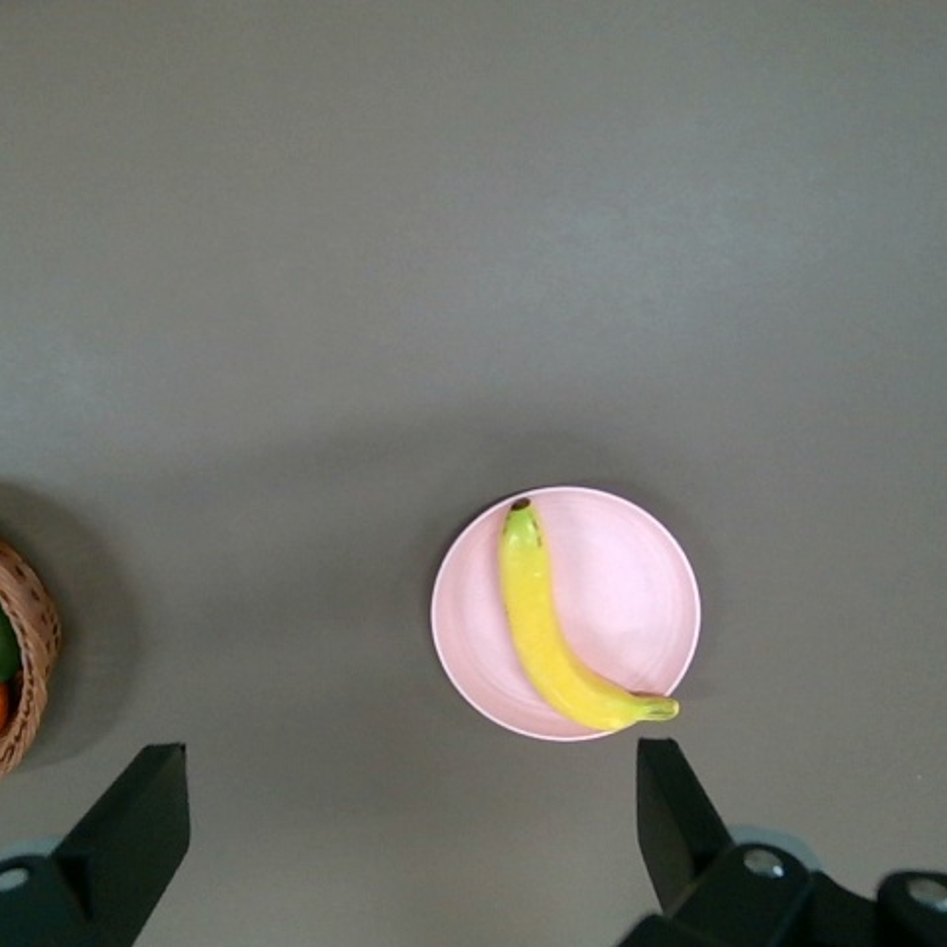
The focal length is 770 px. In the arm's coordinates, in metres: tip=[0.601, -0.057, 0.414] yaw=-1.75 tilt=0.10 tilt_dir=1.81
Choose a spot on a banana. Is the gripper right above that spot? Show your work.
Banana: at (586, 699)
Going straight down, the gripper lands at: (495, 468)
Gap right in the picture ≈ 0.068 m
Gap up in the picture ≈ -0.168 m
Picture right, in the arm's axes = (cos(yaw), sin(yaw)) = (cos(-1.75), sin(-1.75)) = (-0.178, -0.984)
Picture up, in the arm's axes = (-sin(yaw), cos(yaw)) = (0.984, -0.178)
Move = gap right * picture right + gap up * picture up = 0.068 * (-0.178, -0.984) + (-0.168) * (0.984, -0.178) = (-0.177, -0.037) m
New position = tip + move = (0.601, -0.057) + (-0.177, -0.037) = (0.424, -0.094) m
Length of the move = sqrt((-0.177)^2 + (-0.037)^2) = 0.181 m
Lined up (within 0.02 m)? 0.181 >= 0.02, so no
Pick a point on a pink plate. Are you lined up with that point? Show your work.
Pink plate: at (626, 592)
Going straight down, the gripper lands at: (495, 468)
Gap right in the picture ≈ 0.098 m
Gap up in the picture ≈ -0.094 m
Picture right, in the arm's axes = (cos(yaw), sin(yaw)) = (cos(-1.75), sin(-1.75)) = (-0.178, -0.984)
Picture up, in the arm's axes = (-sin(yaw), cos(yaw)) = (0.984, -0.178)
Move = gap right * picture right + gap up * picture up = 0.098 * (-0.178, -0.984) + (-0.094) * (0.984, -0.178) = (-0.110, -0.080) m
New position = tip + move = (0.601, -0.057) + (-0.110, -0.080) = (0.491, -0.137) m
Length of the move = sqrt((-0.110)^2 + (-0.080)^2) = 0.136 m
Lined up (within 0.02 m)? 0.136 >= 0.02, so no
